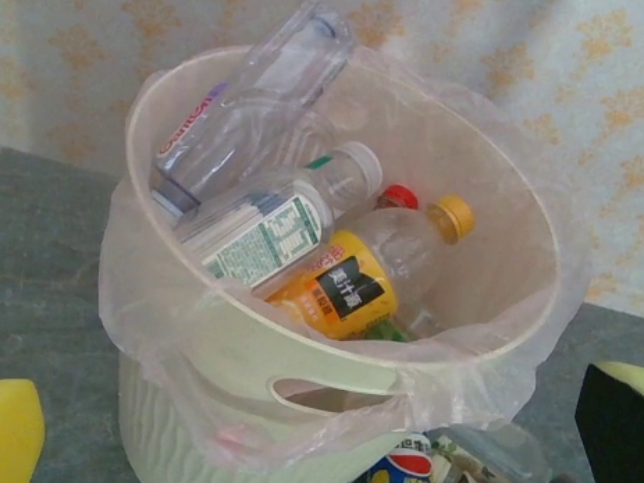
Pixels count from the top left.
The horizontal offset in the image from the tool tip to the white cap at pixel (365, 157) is 3.7 centimeters right.
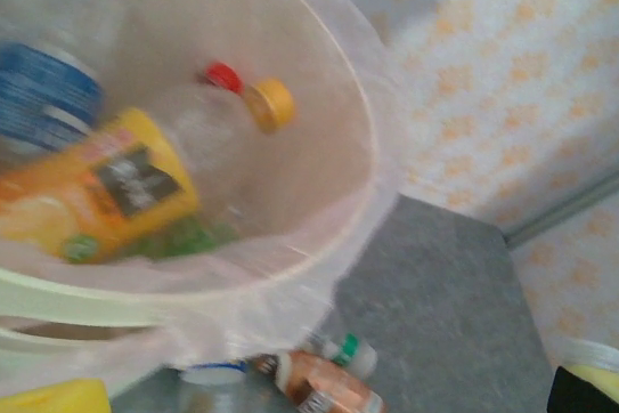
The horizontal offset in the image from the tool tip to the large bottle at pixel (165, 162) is 7.9 centimeters left.
